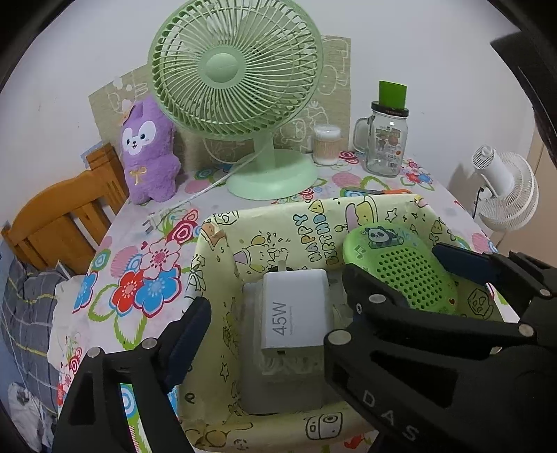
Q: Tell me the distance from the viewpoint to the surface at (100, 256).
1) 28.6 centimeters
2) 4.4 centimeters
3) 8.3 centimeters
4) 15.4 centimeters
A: 1
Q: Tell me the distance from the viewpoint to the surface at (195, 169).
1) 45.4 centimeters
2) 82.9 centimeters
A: 1
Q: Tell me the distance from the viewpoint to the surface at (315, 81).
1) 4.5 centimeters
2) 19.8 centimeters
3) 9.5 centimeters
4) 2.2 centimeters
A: 2
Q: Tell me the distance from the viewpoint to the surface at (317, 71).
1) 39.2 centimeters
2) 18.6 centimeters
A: 2
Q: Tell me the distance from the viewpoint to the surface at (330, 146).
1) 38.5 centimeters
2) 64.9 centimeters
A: 1
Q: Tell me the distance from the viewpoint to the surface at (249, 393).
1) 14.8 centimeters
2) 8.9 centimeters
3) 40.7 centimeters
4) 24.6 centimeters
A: 1
